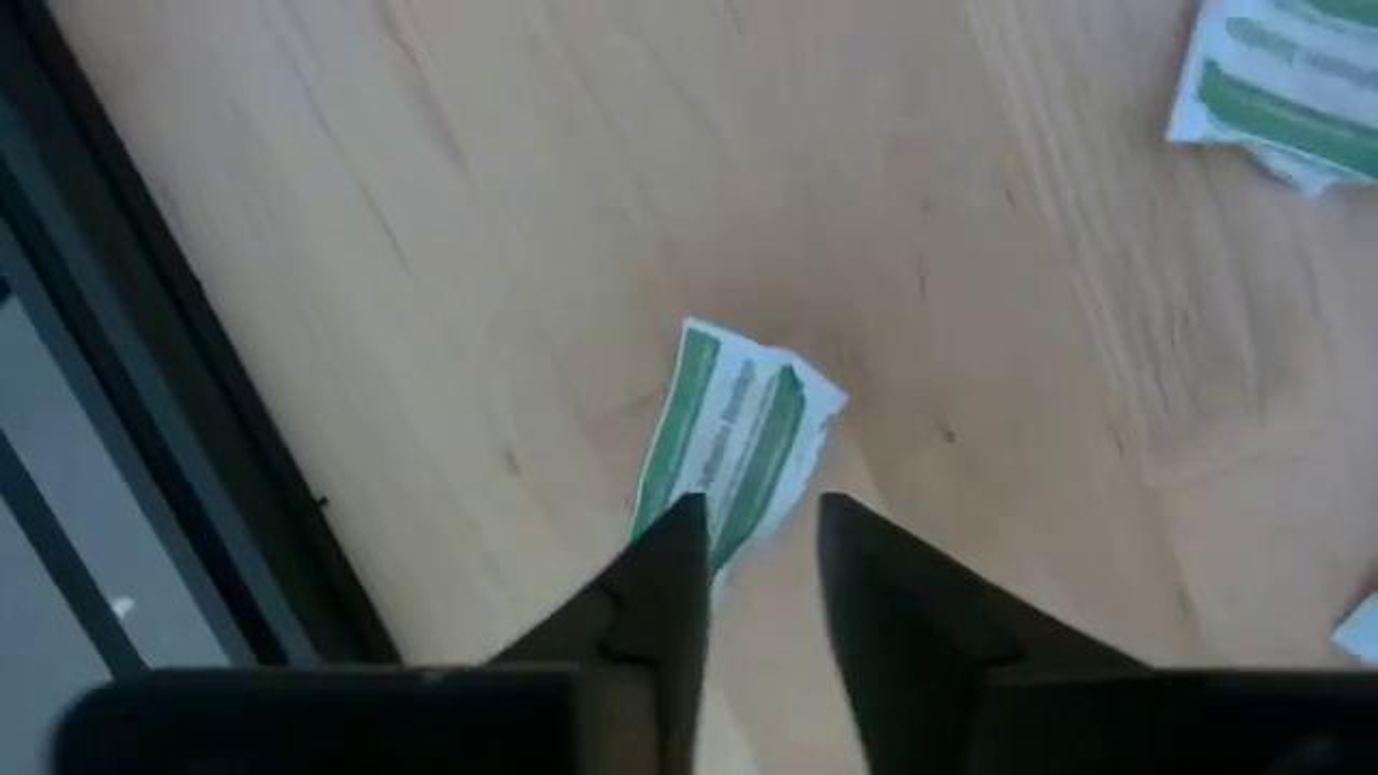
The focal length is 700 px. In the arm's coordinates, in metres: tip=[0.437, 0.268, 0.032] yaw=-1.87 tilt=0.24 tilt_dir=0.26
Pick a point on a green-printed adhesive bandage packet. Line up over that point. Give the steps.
Green-printed adhesive bandage packet: pixel (754, 401)
Where the gripper would land: (764, 473)
Offset right in the picture ≈ -0.002 m
Offset up in the picture ≈ 0.014 m
Picture right, in the arm's axes = (cos(yaw), sin(yaw)) = (cos(-1.87), sin(-1.87)) = (-0.295, -0.956)
Picture up, in the arm's axes = (-sin(yaw), cos(yaw)) = (0.956, -0.295)
Move = offset right × picture right + offset up × picture up = -0.002 × (-0.295, -0.956) + 0.014 × (0.956, -0.295) = (0.014, -0.002) m
Target = tip + move = (0.437, 0.268) + (0.014, -0.002) = (0.451, 0.266) m
Distance to move = √(0.014² + (-0.002)²) = 0.014 m
Lined up already (within 0.02 m)? 0.014 < 0.02, so yes
